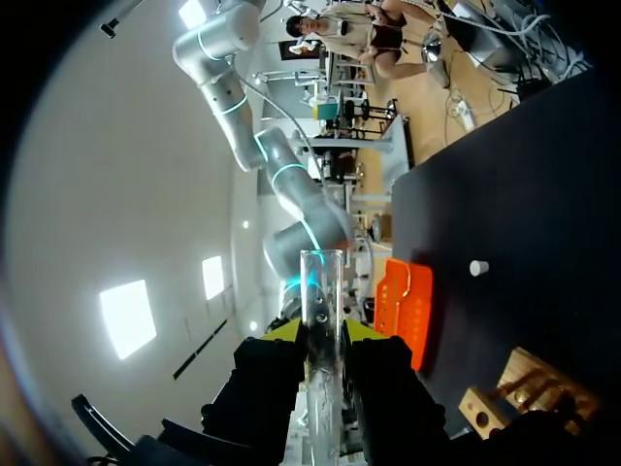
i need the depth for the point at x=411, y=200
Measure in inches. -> 19 inches
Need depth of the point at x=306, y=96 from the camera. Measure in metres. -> 4.55 metres
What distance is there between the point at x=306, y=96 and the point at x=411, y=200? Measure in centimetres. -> 563 centimetres
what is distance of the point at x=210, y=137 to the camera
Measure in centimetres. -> 265 centimetres
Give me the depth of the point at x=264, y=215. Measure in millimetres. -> 5270 millimetres
